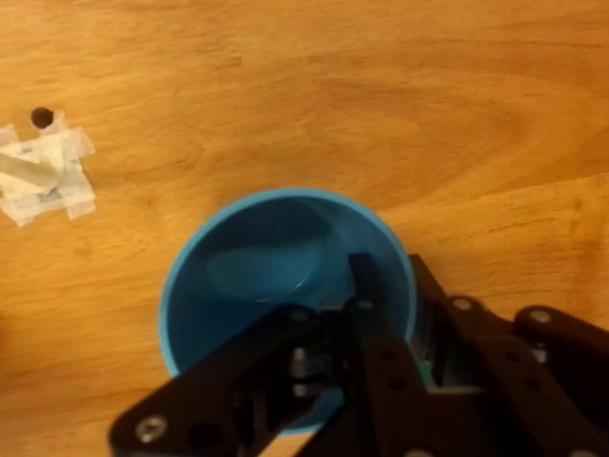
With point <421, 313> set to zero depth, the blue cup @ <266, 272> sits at 2.6 inches.
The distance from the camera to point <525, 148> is 8.8 inches.
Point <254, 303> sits 8.2 inches from the camera.
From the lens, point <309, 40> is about 8.1 inches away.
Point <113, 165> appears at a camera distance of 8.1 inches.
